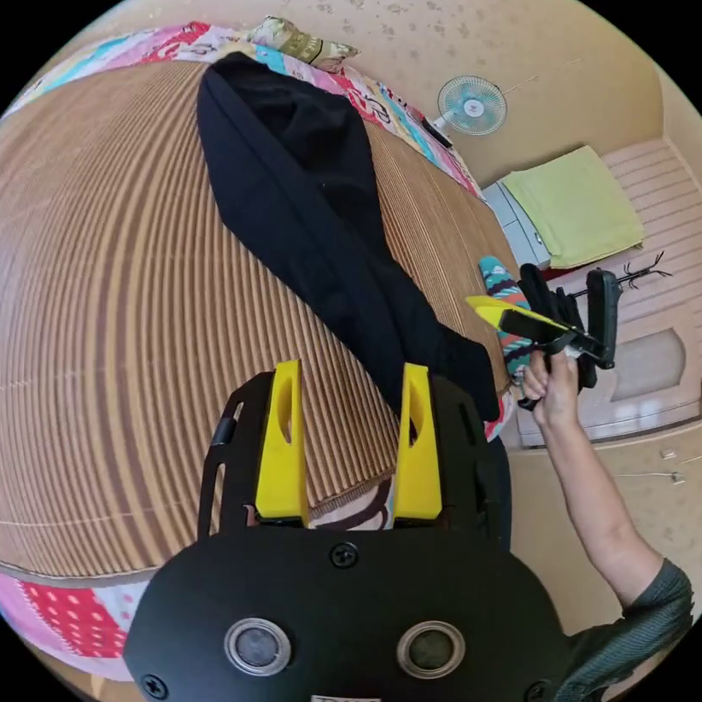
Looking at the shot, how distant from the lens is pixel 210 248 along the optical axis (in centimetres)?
21.4

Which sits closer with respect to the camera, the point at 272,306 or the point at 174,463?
the point at 174,463

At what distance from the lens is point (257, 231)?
0.773 feet

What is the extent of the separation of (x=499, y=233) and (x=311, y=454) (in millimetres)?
1306

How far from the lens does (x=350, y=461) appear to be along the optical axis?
0.235m

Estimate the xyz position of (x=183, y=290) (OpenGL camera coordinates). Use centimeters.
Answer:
(-15.4, 5.8, -18.9)

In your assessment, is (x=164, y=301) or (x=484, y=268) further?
(x=484, y=268)

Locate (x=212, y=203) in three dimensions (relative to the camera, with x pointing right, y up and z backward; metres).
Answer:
(-0.160, 0.173, -0.225)

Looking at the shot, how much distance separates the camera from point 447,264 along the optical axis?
0.532m

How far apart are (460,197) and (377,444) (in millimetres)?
1018

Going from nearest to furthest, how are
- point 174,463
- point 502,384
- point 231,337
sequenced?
point 174,463 → point 231,337 → point 502,384

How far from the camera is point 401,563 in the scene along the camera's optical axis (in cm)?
4.1

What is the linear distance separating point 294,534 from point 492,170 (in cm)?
264.6

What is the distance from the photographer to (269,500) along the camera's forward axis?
6.1cm

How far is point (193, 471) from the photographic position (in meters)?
0.153

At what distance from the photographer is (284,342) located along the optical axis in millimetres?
238

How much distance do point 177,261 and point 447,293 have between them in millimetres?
478

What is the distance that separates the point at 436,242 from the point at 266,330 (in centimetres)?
48.7

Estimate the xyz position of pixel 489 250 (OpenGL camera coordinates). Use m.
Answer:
(0.535, 0.397, -0.806)

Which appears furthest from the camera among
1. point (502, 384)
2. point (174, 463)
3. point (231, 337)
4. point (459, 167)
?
point (459, 167)

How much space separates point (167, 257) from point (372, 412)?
0.275 metres

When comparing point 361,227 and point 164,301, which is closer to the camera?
point 164,301

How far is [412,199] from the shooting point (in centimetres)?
53.8
